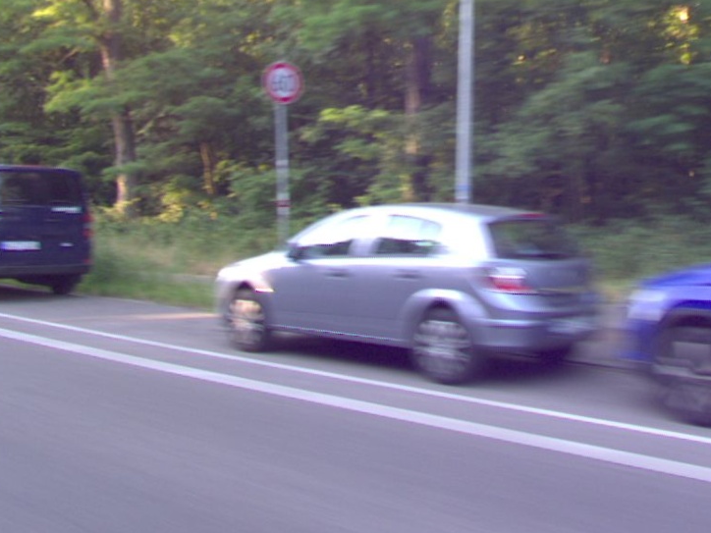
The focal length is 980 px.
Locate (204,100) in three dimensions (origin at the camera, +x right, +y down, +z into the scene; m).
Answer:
(-4.16, -4.53, 27.86)

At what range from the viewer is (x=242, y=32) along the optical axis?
25.5 metres

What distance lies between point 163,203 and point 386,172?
29.7 ft

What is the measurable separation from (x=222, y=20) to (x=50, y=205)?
10.8m

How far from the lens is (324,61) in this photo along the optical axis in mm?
21537

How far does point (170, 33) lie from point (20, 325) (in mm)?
19044

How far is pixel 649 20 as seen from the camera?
14.5 m

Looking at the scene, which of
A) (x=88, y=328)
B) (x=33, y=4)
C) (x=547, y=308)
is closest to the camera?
(x=547, y=308)

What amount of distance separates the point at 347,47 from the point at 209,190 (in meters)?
7.57

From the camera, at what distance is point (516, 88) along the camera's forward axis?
20007mm

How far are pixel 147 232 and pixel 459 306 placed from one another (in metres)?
17.5

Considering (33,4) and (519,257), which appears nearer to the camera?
(519,257)

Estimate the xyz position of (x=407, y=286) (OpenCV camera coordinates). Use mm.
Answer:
(444, 156, 8277)

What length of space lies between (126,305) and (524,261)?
8984mm

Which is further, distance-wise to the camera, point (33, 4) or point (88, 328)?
point (33, 4)

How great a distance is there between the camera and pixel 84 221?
15876 mm

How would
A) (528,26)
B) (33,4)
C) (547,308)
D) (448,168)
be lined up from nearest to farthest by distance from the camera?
(547,308) < (528,26) < (448,168) < (33,4)

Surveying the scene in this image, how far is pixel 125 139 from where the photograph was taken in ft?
92.3

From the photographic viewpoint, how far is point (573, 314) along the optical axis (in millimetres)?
8007

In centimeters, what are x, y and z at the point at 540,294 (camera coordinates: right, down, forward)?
(150, 22, 780)

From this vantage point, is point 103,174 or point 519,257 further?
point 103,174

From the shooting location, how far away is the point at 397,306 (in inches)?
328

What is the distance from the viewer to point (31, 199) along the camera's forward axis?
1517 centimetres
